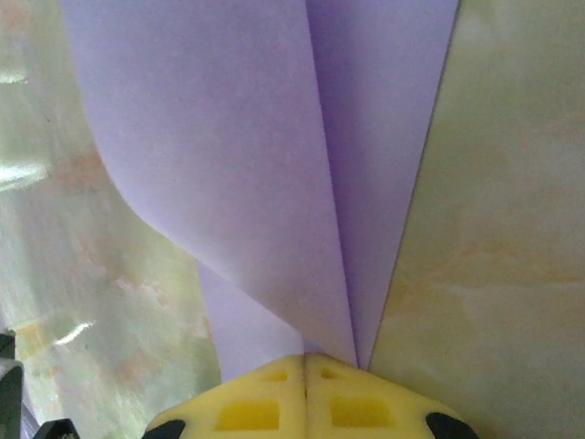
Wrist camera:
Input: depth of pixel x=218, y=154
[inches] Roughly is fine. Answer in JSON.
Output: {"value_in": 3}
Input: Tell me how far into the scene pixel x=169, y=31 sits, measured from the camera. [inches] Roughly is fine. Answer in JSON.
Output: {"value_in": 3}
Input: Checking: how far is pixel x=382, y=270 from my camera right now? [inches] Roughly is fine. Answer in JSON.
Output: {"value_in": 3}
Input: how far between pixel x=480, y=347 and pixel x=169, y=31
[inches] Roughly is fine. Answer in JSON.
Output: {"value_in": 3}
Input: Can you see whether pixel x=480, y=347 or pixel x=104, y=370 is farther from the camera? Answer in JSON.
Output: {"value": "pixel x=104, y=370"}
Input: distance from camera to pixel x=322, y=369? [inches] Roughly is fine. Answer in JSON.
Output: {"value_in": 3}
